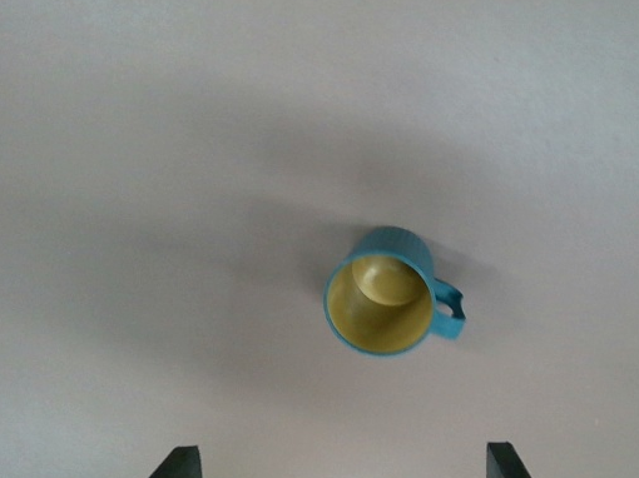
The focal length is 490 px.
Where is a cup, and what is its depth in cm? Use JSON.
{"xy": [382, 293], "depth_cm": 44.1}
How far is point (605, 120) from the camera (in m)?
0.374
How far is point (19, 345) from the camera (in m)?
0.525
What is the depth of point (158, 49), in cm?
40.6
